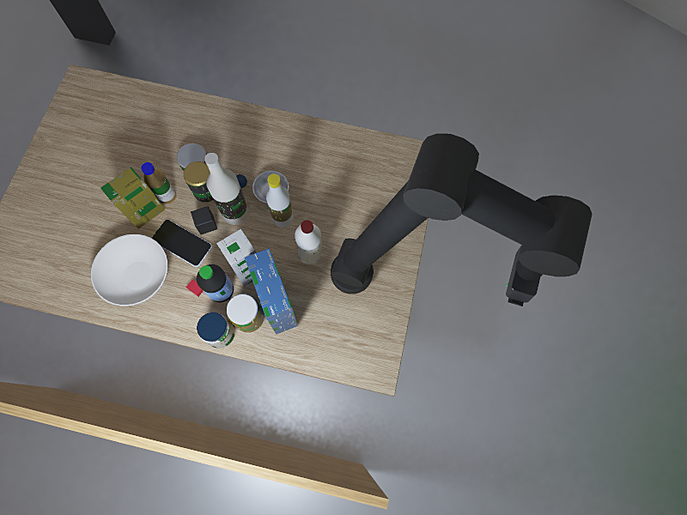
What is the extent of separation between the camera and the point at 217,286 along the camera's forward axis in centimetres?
117.9

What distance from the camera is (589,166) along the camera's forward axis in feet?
7.36

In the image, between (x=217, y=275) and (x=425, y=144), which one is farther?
(x=217, y=275)

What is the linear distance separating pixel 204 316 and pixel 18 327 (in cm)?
123.4

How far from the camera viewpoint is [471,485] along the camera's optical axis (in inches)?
70.79

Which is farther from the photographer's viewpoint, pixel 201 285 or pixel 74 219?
pixel 74 219

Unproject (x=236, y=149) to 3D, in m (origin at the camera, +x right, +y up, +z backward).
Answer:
(-0.318, 0.321, -1.441)

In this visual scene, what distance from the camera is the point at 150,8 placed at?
2.46 meters

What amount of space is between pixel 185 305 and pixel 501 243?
139.0 cm

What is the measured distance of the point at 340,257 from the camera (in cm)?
120.9

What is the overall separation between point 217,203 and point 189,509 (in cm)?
118.2

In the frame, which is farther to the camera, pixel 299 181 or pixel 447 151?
pixel 299 181

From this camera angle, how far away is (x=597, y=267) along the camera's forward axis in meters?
2.08

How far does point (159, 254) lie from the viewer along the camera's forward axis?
1301mm

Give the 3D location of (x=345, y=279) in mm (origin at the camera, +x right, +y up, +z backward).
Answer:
(5, -55, -1221)

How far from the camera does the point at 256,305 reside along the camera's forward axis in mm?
1182

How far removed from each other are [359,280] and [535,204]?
0.55 meters
